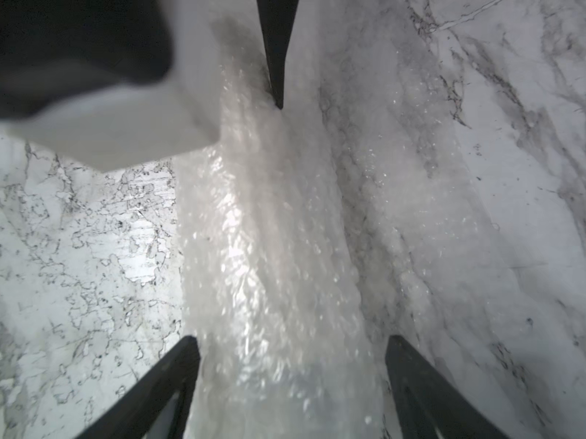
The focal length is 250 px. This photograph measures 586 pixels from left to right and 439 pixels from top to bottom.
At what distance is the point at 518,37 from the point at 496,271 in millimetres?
216

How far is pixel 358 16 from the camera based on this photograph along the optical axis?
0.230m

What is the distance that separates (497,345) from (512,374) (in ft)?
0.057

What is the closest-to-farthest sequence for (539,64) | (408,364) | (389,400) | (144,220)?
1. (408,364)
2. (389,400)
3. (144,220)
4. (539,64)

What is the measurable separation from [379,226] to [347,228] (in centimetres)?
2.4

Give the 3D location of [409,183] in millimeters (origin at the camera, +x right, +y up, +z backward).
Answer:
(92, 27, -193)

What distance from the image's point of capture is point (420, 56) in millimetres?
222

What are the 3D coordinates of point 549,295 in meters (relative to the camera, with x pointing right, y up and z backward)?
(0.185, -0.051, -0.177)

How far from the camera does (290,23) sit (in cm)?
9.5

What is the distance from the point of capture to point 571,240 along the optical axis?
18.7 cm

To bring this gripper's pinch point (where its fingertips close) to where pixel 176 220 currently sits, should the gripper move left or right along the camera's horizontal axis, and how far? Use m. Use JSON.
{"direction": "left", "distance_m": 0.086}

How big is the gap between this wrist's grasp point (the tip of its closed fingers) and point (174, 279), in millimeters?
112

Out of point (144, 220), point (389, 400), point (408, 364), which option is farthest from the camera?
point (144, 220)

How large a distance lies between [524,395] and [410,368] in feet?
0.503

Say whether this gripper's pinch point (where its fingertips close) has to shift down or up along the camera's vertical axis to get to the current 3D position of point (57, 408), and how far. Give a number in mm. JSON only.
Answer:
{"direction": "down", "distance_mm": 58}

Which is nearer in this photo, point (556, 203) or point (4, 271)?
point (4, 271)

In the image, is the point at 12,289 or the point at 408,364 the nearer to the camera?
the point at 408,364

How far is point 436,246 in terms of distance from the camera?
0.598 ft

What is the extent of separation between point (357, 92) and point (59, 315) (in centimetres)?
26.9

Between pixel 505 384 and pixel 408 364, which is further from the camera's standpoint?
pixel 505 384

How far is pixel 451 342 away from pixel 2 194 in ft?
1.087

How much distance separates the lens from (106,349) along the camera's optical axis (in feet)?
0.521

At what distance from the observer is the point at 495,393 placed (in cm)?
16.2

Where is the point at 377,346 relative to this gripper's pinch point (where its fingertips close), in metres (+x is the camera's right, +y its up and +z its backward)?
(0.055, -0.030, -0.069)

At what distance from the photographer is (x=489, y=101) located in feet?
0.698

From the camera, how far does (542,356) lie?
16.8cm

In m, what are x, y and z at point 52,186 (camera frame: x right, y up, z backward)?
(-0.177, 0.022, -0.180)
